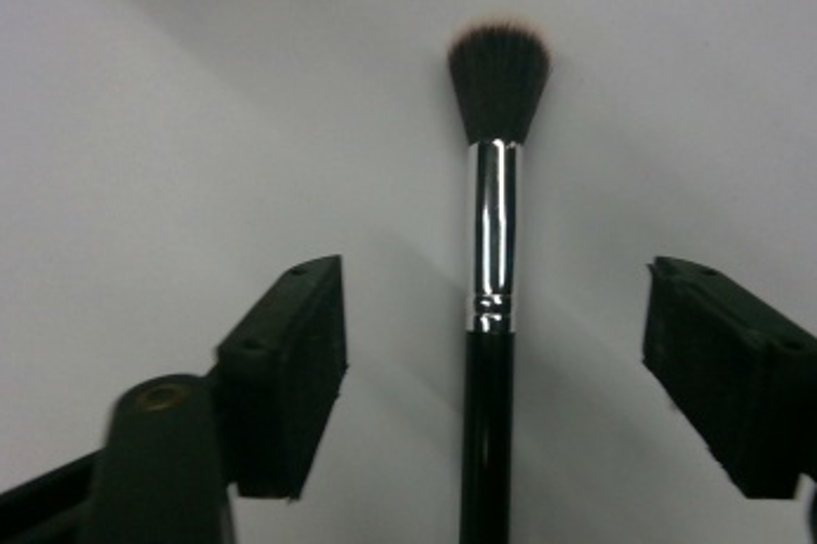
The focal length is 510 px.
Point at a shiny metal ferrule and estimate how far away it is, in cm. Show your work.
Position in the image: (493, 154)
Endpoints: (492, 330), (495, 140)
Size in pixels = sqrt((495 - 492)^2 + (330 - 140)^2) = 190 px
True size ≈ 4.5 cm
Distance = focal length * true size / size in pixels = 510 * 4.5 / 190 = 12.1 cm
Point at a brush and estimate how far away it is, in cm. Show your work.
Position in the image: (497, 57)
Endpoints: (498, 24), (510, 507)
Size in pixels = sqrt((510 - 498)^2 + (507 - 24)^2) = 483 px
True size ≈ 11.4 cm
Distance = focal length * true size / size in pixels = 510 * 11.4 / 483 = 12.0 cm
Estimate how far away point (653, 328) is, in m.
0.095
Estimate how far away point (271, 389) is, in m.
0.062
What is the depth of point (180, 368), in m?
0.127
